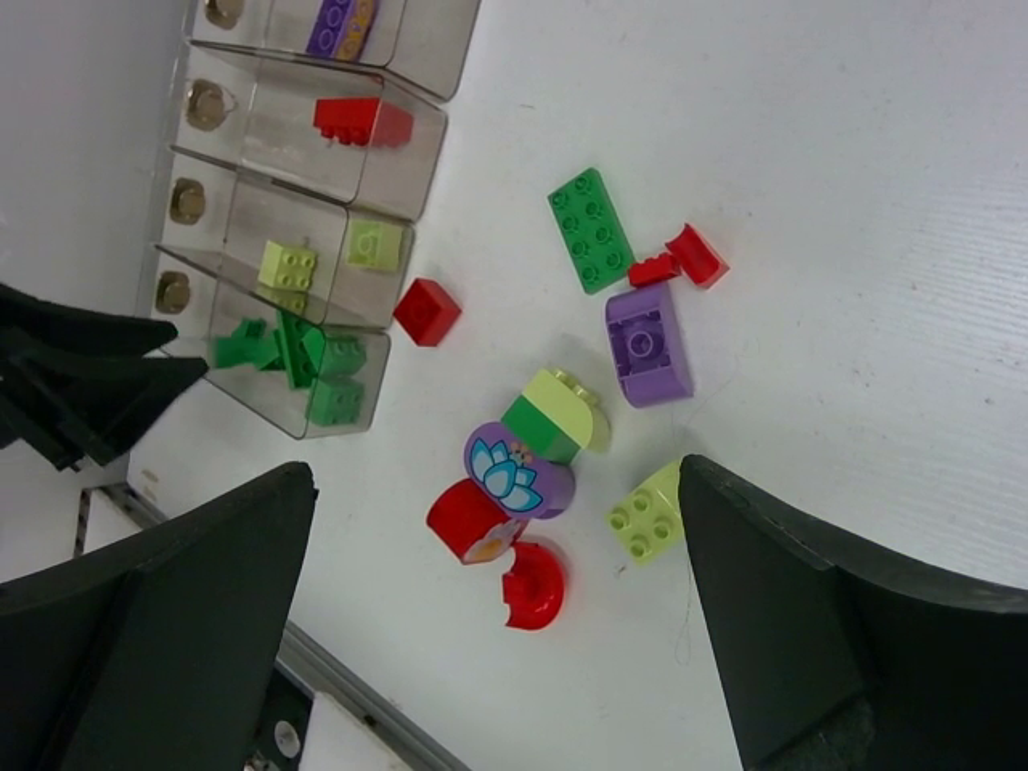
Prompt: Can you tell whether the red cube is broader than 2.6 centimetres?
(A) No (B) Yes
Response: B

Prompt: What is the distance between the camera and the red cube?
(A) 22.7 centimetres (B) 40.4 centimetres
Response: B

